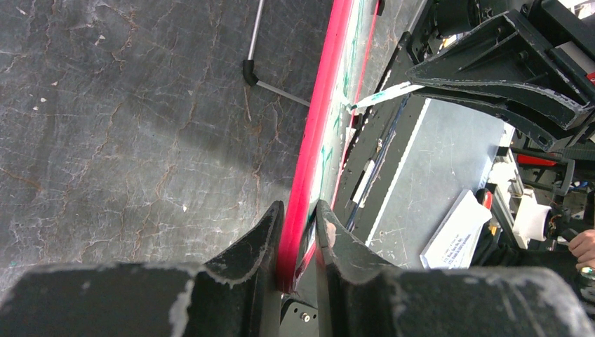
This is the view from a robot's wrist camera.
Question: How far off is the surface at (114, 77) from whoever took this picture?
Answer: 23.5 cm

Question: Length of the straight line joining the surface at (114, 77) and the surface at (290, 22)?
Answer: 18.8 cm

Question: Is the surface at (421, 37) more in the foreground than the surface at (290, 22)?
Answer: No

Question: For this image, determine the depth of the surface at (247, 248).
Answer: 8.9 cm

